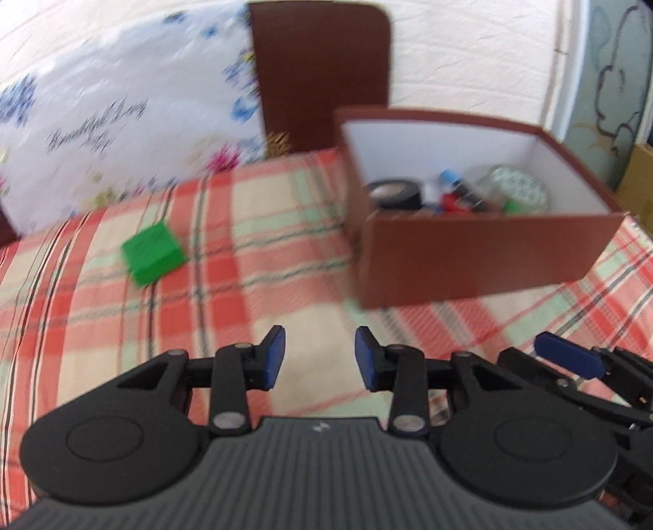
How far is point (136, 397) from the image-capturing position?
61 mm

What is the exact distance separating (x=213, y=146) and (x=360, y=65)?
0.239 meters

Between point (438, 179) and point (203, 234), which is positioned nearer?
point (203, 234)

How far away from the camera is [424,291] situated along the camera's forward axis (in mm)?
227

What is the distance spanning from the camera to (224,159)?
1.329 ft

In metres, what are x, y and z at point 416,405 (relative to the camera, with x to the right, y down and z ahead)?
(0.024, 0.035, 0.066)

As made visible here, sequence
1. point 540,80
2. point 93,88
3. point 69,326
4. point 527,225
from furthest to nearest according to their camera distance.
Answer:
point 540,80
point 93,88
point 69,326
point 527,225

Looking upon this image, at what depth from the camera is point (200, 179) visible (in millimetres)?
389

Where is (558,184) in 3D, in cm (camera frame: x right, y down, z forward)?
(29.3, -9.5, 27.5)

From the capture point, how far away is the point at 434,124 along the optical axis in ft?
0.966

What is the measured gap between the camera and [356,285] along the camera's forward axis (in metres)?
0.256

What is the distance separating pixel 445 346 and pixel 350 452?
19.0cm

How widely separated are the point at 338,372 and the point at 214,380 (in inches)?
5.60

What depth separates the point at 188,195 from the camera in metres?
0.360

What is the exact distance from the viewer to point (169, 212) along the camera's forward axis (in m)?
0.336

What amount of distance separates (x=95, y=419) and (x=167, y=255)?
9.33 inches

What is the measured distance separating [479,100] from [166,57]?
1.787ft

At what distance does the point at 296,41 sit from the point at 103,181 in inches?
13.11

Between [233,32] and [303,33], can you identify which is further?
[303,33]

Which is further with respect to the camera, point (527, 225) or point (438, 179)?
point (438, 179)

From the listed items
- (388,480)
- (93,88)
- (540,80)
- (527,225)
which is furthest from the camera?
(540,80)

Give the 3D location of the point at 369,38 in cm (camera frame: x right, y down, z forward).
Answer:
(7.4, -31.7, 34.0)

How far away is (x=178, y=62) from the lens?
29.1 cm
